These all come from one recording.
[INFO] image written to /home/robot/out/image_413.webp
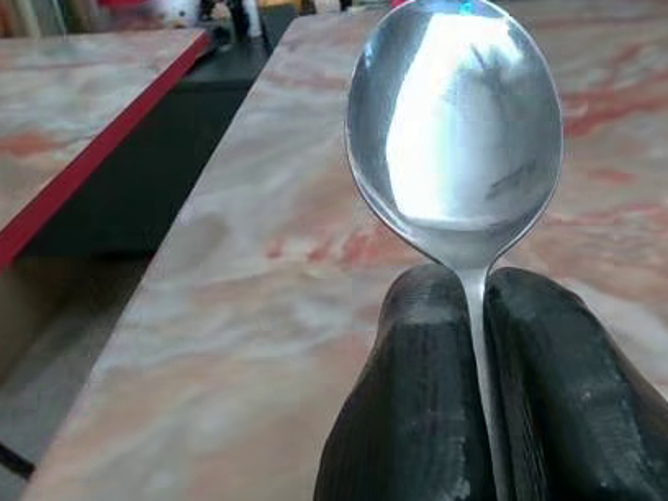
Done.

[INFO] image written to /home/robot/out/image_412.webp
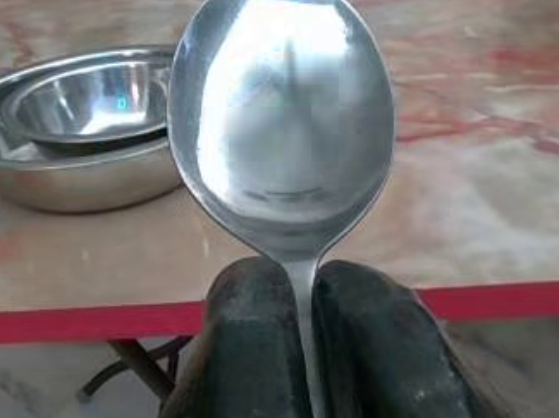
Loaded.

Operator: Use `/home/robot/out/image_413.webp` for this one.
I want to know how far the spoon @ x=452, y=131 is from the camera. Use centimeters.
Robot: 12.1 cm
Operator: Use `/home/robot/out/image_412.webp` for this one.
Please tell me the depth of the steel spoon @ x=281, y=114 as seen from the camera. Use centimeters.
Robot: 12.8 cm
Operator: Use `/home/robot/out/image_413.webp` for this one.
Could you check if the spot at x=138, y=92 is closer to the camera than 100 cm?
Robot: yep
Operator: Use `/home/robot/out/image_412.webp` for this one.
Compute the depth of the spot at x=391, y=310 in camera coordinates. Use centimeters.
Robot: 7.9 cm
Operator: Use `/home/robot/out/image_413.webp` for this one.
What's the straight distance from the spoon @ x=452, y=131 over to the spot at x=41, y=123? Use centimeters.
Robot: 52.5 cm
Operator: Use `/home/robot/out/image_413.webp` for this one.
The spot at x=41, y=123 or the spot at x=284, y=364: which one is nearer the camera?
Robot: the spot at x=284, y=364
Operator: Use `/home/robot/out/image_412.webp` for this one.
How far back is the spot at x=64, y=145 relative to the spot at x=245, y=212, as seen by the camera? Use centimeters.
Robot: 21.5 cm
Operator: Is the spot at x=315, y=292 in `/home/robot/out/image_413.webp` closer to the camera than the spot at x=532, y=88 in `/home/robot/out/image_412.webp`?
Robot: yep
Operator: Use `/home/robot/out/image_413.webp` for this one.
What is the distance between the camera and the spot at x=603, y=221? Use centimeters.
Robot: 32.9 cm
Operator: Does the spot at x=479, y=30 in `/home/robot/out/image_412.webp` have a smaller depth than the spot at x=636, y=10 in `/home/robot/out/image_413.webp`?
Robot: yep
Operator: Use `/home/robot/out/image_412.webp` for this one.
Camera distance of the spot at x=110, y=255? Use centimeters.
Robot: 32.0 cm
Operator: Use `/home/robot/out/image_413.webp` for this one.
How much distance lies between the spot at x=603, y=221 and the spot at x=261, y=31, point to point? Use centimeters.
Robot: 118.6 cm
